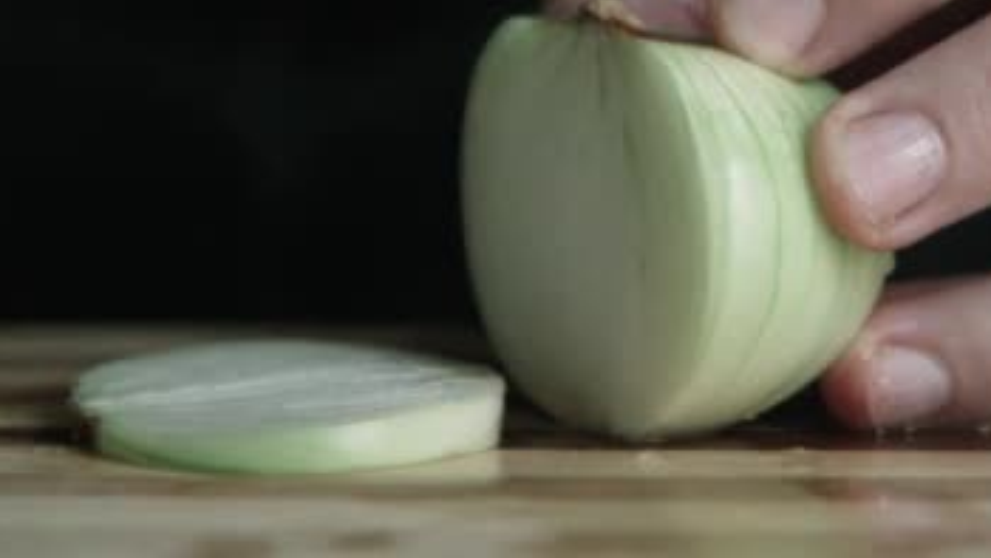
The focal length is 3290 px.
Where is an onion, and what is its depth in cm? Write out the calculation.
Pixel: (649, 228)
Edges: (508, 24), (774, 403)
Size in the image = √((774 − 508)² + (403 − 24)²) = 463 px
Physical size ≈ 7.1 cm
Depth = focal length × physical size / size in the image = 3290 × 7.1 / 463 = 50.5 cm
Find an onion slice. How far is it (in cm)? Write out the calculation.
Pixel: (287, 409)
Edges: (72, 403), (502, 403)
Size in the image = 502 − 72 = 430 px
Physical size ≈ 6.6 cm
Depth = focal length × physical size / size in the image = 3290 × 6.6 / 430 = 50.5 cm
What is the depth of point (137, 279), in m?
0.81
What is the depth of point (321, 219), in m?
0.79
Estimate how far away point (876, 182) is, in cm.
49.6
